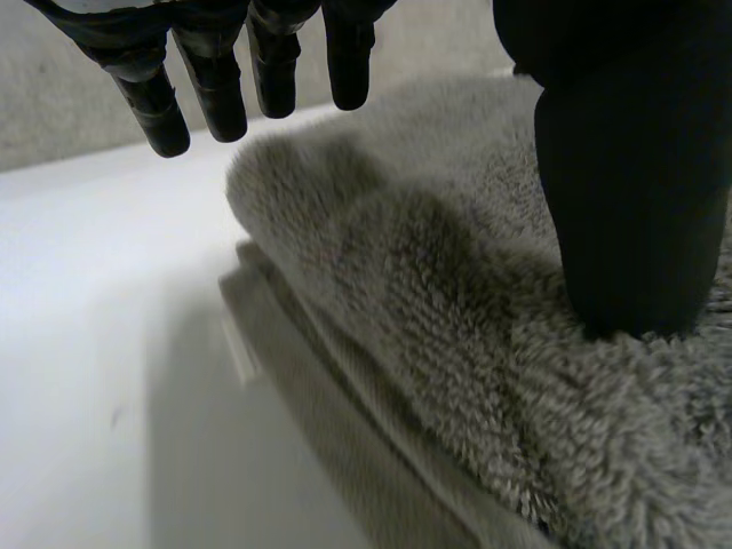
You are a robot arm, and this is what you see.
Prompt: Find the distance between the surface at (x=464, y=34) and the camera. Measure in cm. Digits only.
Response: 70.5

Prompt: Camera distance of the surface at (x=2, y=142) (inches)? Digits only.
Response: 20.6

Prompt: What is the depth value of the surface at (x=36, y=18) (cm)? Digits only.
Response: 49.0

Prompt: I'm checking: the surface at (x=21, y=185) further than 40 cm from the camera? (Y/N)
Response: Y

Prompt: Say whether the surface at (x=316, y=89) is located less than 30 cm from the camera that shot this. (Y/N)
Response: N

